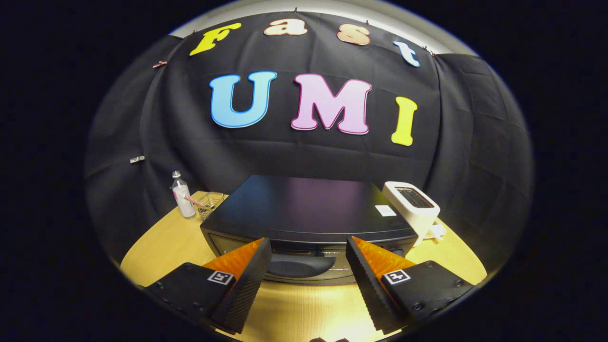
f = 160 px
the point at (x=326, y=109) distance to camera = 0.62 metres.
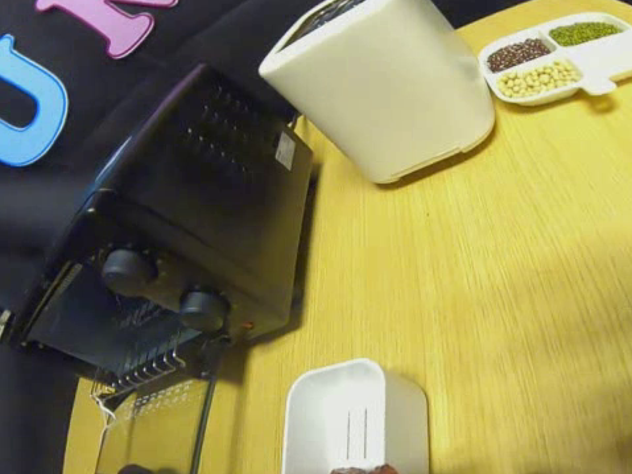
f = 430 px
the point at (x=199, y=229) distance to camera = 0.30 metres.
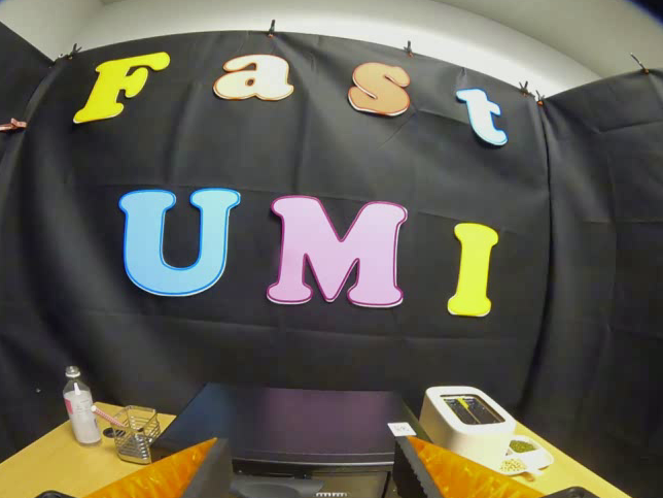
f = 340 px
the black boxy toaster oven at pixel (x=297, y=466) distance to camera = 0.25 metres.
